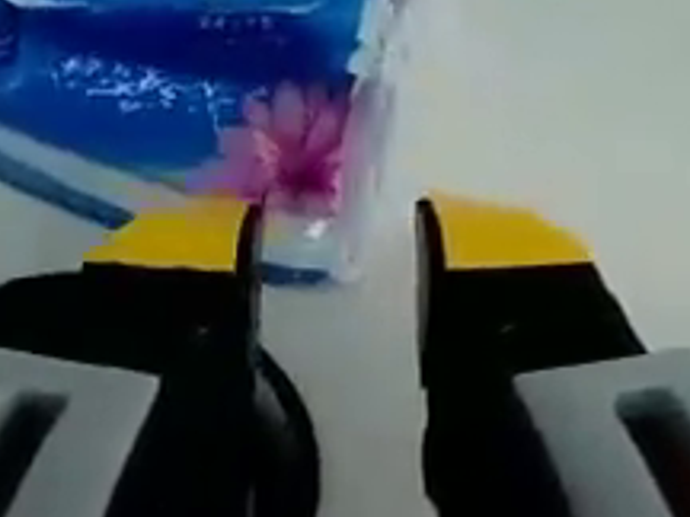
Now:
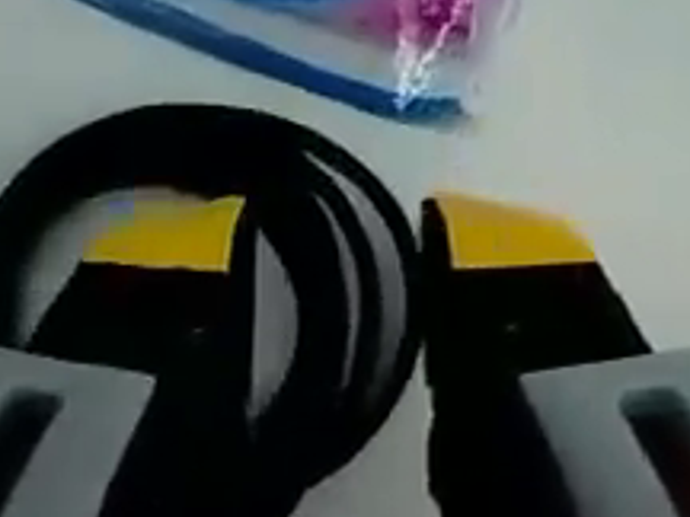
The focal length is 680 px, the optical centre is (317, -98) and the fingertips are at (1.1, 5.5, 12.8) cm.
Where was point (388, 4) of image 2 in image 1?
[251, 173]
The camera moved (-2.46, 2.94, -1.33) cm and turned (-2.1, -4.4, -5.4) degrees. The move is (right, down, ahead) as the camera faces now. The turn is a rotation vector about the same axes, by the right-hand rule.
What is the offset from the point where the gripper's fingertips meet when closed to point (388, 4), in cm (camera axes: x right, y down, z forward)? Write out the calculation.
In image 1: (251, 173)
Lens distortion: too large to triangulate
Estimated depth ≈ 15.5 cm
Right of the camera = (x − centre x) × depth ÷ focal length = (388 − 317) × 15.5 ÷ 680 = 1.6 cm
Down from the camera = (y − centre y) × depth ÷ focal length = (4 − (-98)) × 15.5 ÷ 680 = 2.3 cm
Offset = (right, down, depth) − fingertips = (1.6, 2.3, 15.5) − (1.1, 5.5, 12.8) = (0.5, -3.2, 2.7) cm
If I closed now, would that point be between the fingertips? no
